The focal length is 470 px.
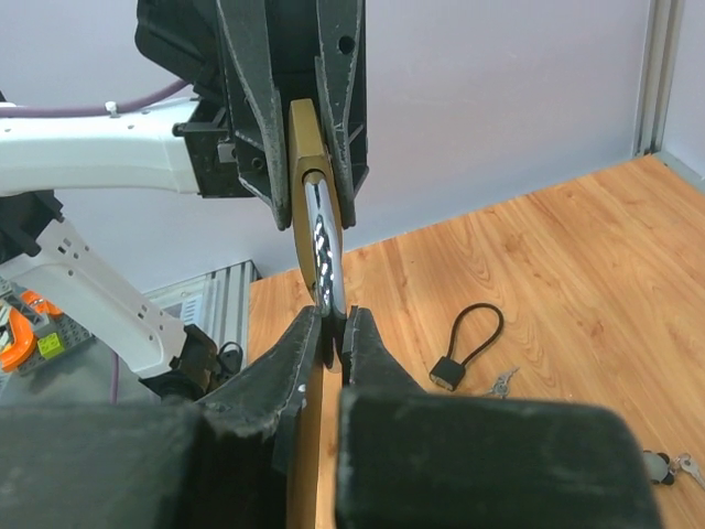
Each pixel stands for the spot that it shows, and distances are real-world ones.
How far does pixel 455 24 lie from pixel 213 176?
0.48m

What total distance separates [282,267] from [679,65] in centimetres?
71.7

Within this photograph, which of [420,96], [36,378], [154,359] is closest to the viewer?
[154,359]

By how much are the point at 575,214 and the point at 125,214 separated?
72.5cm

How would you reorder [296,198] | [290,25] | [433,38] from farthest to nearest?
[433,38] > [290,25] > [296,198]

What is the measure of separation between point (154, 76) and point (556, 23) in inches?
22.52

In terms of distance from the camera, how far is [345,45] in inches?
8.10

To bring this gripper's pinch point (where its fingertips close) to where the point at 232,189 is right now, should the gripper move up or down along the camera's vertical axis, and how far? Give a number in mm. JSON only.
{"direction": "up", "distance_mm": 73}

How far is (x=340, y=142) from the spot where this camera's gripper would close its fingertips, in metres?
0.07

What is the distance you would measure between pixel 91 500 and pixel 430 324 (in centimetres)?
64.4

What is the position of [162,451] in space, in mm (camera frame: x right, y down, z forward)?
(-13, 13, 33)

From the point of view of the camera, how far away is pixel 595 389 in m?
0.53

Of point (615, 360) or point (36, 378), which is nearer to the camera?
point (615, 360)

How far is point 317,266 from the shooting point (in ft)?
0.46

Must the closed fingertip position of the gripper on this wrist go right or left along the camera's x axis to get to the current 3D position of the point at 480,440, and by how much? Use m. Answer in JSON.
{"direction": "right", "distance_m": 0.016}

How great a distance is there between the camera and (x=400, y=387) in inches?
3.29

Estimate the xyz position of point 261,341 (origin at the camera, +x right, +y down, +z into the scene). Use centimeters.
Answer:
(-14.0, 11.8, 72.8)

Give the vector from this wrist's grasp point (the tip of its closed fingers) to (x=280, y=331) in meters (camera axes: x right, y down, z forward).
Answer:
(-0.104, 0.086, 0.583)

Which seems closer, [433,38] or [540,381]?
[540,381]

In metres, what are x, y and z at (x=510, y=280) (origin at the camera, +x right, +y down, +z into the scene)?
(0.224, 0.022, 0.673)

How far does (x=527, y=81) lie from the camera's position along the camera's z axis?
72.3cm

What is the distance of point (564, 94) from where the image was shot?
74.3 cm

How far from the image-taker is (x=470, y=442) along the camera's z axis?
3.2cm

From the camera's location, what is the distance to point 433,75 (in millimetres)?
698

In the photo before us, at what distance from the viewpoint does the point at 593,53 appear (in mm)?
708

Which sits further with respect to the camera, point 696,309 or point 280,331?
point 280,331

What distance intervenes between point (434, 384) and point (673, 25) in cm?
61.4
